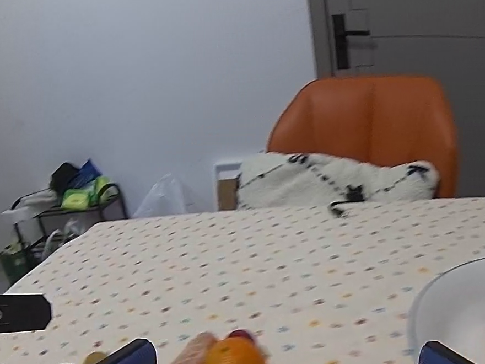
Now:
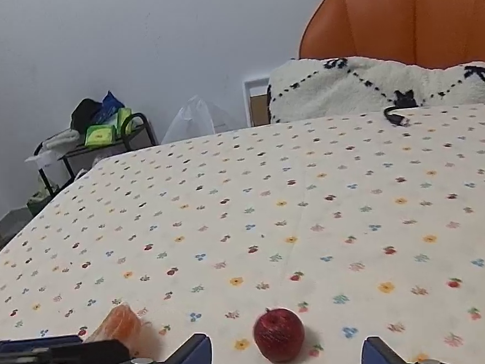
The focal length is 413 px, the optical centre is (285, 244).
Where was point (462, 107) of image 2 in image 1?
[393, 203]
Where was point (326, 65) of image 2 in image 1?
[290, 160]
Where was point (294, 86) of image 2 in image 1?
[261, 176]
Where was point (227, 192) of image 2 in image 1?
[204, 259]
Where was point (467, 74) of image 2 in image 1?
[409, 172]
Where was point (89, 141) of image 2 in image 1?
[65, 204]
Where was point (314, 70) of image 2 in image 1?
[279, 163]
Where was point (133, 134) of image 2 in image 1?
[107, 203]
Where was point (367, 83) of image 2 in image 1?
[324, 178]
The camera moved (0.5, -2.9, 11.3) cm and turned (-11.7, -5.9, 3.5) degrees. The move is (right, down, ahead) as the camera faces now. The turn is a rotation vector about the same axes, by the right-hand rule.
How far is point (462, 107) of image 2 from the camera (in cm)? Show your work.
Same point in image 1: (393, 203)
Lens distortion: too large to triangulate
Estimated depth ≈ 39.3 cm
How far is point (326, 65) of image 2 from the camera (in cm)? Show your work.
Same point in image 1: (290, 160)
Lens distortion: too large to triangulate
Estimated depth ≈ 74.5 cm
